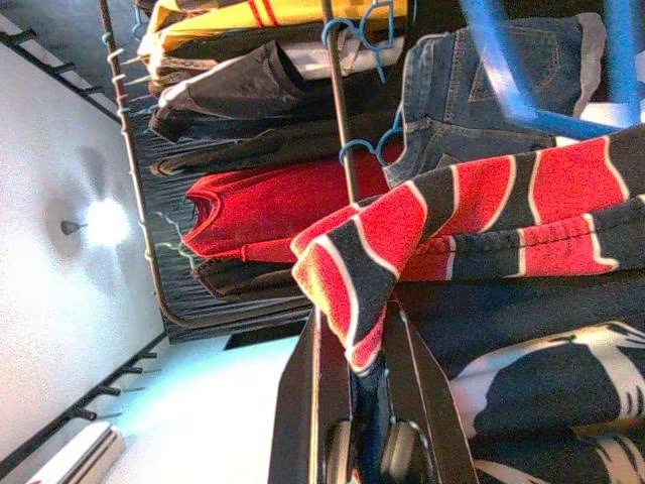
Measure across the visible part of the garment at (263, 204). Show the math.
Physical size ~ 18.6 cm
Edges: (258, 169), (271, 261)
Size in pixels = sqrt((271 - 258)**2 + (261 - 169)**2) = 93 px
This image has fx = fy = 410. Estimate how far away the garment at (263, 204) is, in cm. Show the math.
Depth = focal length * physical size / size in pixels = 410 * 18.6 / 93 = 82.0 cm
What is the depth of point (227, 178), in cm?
82.7
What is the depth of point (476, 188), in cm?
10.2
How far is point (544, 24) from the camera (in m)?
0.543
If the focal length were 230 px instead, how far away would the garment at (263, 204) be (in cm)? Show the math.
Depth = focal length * physical size / size in pixels = 230 * 18.6 / 93 = 46.0 cm
